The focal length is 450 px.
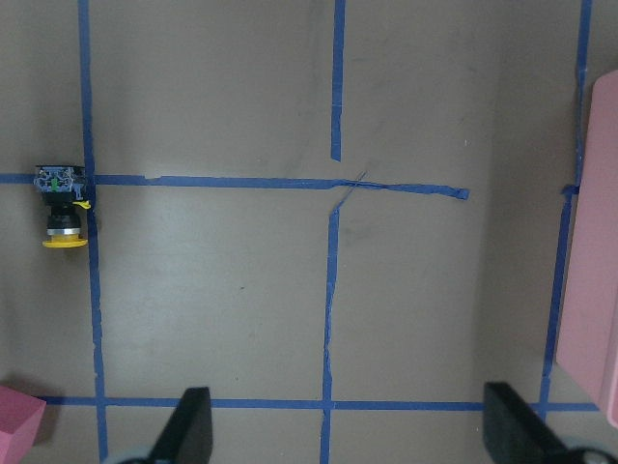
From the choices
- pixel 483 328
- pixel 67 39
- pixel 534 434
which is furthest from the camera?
pixel 483 328

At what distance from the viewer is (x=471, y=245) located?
18.20 inches

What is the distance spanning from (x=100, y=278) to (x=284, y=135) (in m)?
0.240

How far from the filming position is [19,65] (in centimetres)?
43.0

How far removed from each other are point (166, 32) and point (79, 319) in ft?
0.998

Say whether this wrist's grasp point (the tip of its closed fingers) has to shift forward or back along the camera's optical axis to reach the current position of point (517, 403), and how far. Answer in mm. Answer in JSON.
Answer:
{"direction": "back", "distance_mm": 32}

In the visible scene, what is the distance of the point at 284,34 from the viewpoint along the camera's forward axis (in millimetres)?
428

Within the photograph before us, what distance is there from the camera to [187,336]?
47.4 cm

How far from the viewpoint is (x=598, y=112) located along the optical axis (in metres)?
0.429

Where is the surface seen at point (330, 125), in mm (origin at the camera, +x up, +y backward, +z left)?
(107, -442, -20)

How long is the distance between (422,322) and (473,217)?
0.400ft

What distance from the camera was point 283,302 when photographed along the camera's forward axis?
0.469m

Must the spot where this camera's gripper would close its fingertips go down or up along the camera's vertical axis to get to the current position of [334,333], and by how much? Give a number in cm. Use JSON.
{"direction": "down", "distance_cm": 4.8}

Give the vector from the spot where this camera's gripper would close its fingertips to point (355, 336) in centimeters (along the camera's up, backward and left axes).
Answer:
(-5.2, -31.6, -3.6)

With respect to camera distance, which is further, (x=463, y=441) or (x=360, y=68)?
(x=463, y=441)

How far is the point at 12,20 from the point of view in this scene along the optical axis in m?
0.424

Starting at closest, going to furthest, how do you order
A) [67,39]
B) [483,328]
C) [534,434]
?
[534,434] < [67,39] < [483,328]

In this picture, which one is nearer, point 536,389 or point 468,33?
point 468,33

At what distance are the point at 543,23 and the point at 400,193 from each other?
0.692 ft

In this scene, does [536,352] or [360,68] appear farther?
[536,352]

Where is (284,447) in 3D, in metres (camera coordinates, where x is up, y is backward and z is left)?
(-0.236, -0.495, 0.029)

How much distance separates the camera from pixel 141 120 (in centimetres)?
43.9

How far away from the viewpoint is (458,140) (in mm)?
445

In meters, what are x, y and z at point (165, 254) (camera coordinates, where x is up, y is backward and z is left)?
(-0.022, -0.460, 0.148)

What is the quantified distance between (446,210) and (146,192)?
304 mm

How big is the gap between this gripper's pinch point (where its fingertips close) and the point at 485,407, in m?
0.047

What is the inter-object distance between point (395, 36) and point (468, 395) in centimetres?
38.2
